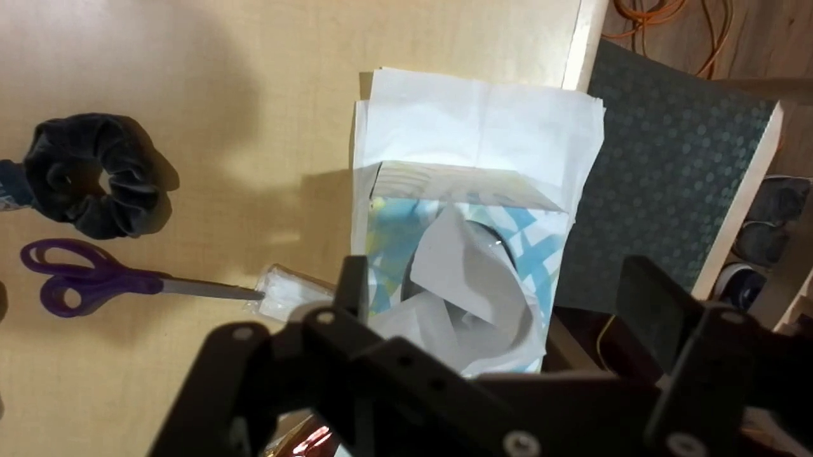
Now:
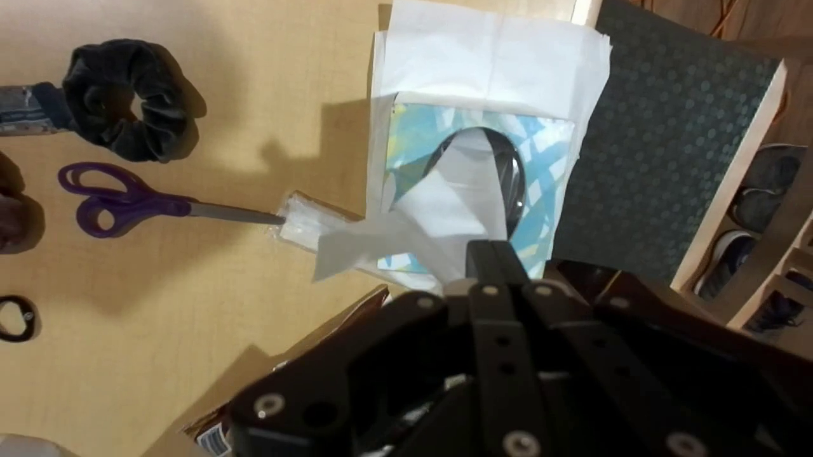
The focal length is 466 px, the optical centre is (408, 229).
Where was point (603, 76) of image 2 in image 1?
[597, 142]
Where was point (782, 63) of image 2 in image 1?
[778, 105]
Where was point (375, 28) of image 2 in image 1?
[356, 97]
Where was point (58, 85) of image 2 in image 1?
[19, 162]
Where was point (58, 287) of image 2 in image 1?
[21, 367]
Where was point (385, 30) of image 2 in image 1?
[367, 99]
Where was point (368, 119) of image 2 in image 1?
[351, 189]
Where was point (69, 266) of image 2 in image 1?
[33, 345]
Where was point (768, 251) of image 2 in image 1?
[773, 298]
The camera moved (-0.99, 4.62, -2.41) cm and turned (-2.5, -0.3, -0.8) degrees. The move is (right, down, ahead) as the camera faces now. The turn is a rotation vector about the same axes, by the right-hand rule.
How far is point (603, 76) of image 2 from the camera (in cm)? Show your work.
In image 1: (597, 142)
Lens distortion: small
Corrected for the turn = (597, 142) rotated by (2.5, 0.3, 0.8) degrees = (603, 123)
Disparity in y = 123 - 76 = 47 px
Pixels from centre = 123 - 229 = -106 px
Depth = (focal length × move down - pixels from centre × move ahead) / disparity = (466 × 4.62 - (-106) × (-2.41)) / 47 = (2152.92 - 255.46) / 47 = 1897.46 / 47 = 40.4 cm
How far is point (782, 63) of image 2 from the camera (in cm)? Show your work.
In image 1: (778, 105)
Lens distortion: small
Corrected for the turn = (778, 105) rotated by (2.5, 0.3, 0.8) degrees = (789, 88)
Disparity in y = 88 - 63 = 25 px
Pixels from centre = 88 - 229 = -141 px
Depth = (focal length × move down - pixels from centre × move ahead) / disparity = (466 × 4.62 - (-141) × (-2.41)) / 25 = (2152.92 - 339.81) / 25 = 1813.11 / 25 = 72.5 cm
